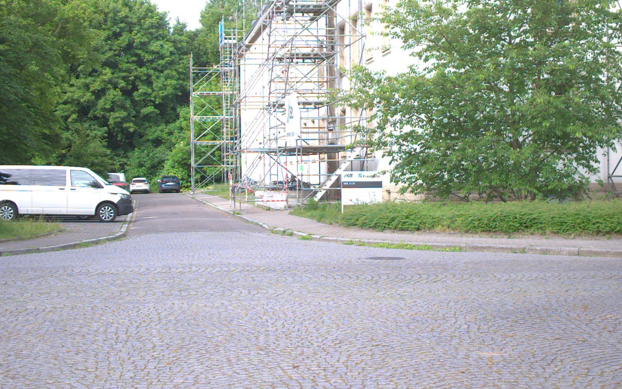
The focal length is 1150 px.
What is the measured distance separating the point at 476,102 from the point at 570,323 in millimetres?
17565

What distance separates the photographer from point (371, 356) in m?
9.56

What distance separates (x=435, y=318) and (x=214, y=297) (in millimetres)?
3424

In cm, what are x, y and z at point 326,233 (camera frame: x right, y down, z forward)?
(41, 101, 2982)

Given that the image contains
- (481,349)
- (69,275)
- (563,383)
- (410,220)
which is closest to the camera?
(563,383)

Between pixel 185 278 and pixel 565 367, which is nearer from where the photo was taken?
pixel 565 367

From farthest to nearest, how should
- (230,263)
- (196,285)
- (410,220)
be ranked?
(410,220) > (230,263) > (196,285)

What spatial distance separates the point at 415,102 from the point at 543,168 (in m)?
3.75

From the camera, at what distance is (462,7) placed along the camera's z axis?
1277 inches

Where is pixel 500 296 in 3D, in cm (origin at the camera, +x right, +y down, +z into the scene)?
(236, 127, 1431)

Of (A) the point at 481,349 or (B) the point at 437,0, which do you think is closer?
(A) the point at 481,349

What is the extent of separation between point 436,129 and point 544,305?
21.8 meters

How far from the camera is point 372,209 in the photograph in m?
30.5

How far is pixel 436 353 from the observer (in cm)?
972

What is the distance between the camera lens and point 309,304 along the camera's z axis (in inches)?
521

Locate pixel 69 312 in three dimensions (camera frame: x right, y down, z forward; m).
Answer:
(-2.70, 1.30, 12.78)

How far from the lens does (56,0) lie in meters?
63.9

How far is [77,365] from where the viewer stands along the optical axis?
9302mm

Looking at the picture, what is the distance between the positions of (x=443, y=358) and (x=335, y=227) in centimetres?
2207

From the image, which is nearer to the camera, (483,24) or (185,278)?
(185,278)

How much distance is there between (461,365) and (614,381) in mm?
1247

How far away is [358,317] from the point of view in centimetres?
1209

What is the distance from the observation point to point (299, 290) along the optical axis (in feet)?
49.7
